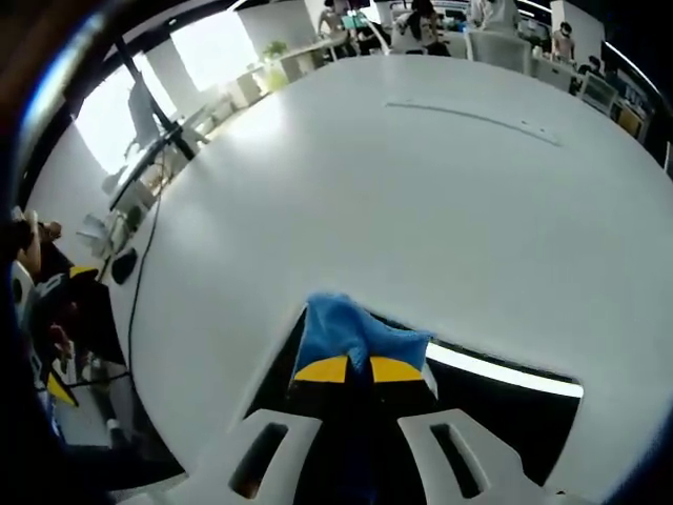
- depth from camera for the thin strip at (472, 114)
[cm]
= 25.2
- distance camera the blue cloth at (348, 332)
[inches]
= 4.4
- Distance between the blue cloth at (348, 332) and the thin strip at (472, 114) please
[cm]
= 35.5
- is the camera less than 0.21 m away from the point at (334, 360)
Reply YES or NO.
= YES
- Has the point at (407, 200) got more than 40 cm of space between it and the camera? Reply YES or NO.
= NO
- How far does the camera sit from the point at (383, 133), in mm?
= 257
